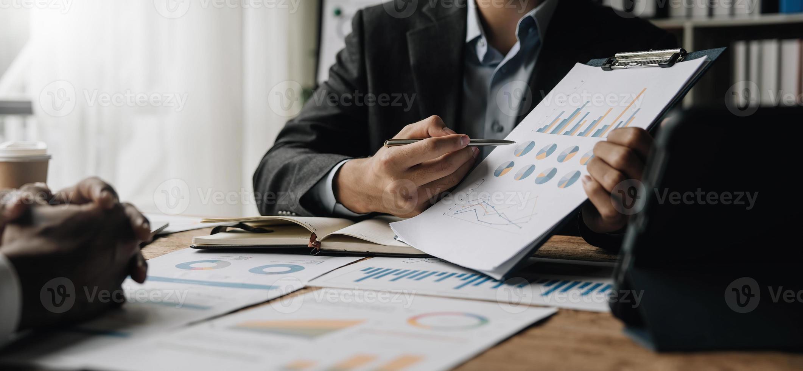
Roughly how long would you say the silver pen at column 470, row 144 is, in inches? Reply in plain English. It's 5.3 inches long.
Quick check: how far is the metal clipboard clip at column 645, row 58 from the open notebook at column 306, row 229, in inches? Reply in plain English. About 16.2 inches, straight-line.
What length does the metal clipboard clip at column 645, row 58 have, in inches? Reply in plain English. 3.4 inches end to end.
what length is the black clipboard at column 661, row 116
Use inches. Reply in plain English. Around 11.6 inches, longest side.
